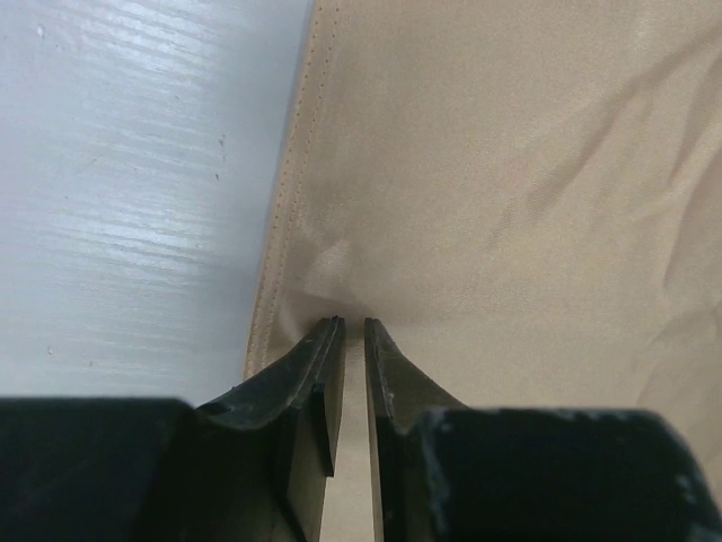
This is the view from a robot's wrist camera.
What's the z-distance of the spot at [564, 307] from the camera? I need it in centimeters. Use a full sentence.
The spot at [564, 307] sits 17 centimeters from the camera.

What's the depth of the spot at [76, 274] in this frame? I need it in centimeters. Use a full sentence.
From where the picture was taken, the spot at [76, 274] is about 13 centimeters away.

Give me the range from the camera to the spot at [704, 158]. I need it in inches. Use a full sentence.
From the lens, the spot at [704, 158] is about 6 inches away.

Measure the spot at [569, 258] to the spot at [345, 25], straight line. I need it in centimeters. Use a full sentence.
Taking depth into account, the spot at [569, 258] and the spot at [345, 25] are 11 centimeters apart.

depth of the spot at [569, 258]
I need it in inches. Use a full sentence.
The estimated depth of the spot at [569, 258] from the camera is 6 inches.

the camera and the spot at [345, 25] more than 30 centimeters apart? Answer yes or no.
No.

